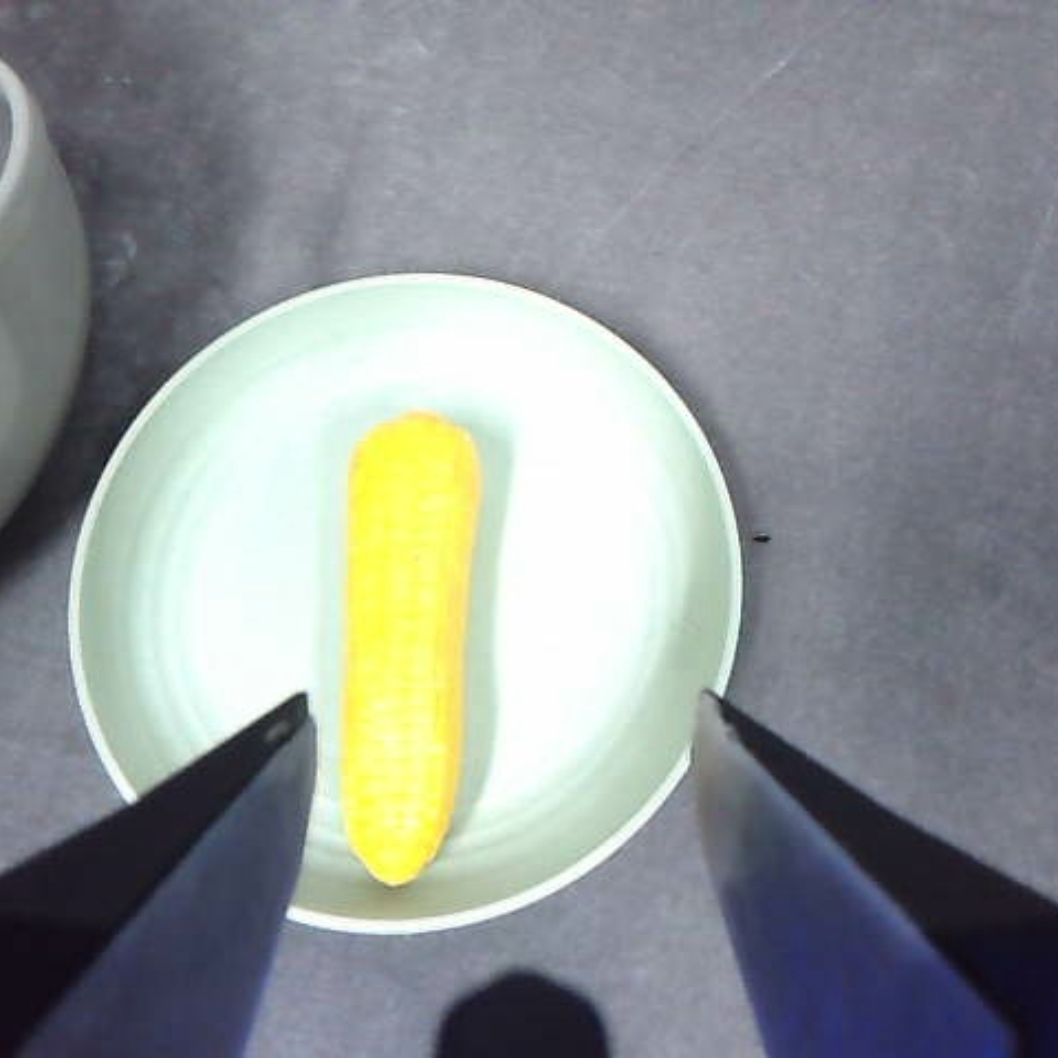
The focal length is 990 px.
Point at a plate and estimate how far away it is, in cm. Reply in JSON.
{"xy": [203, 417], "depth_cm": 32.0}
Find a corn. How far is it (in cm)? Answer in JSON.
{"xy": [406, 642], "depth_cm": 27.3}
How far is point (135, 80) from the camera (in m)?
0.381
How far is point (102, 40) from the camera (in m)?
0.388
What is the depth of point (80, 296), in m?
0.314
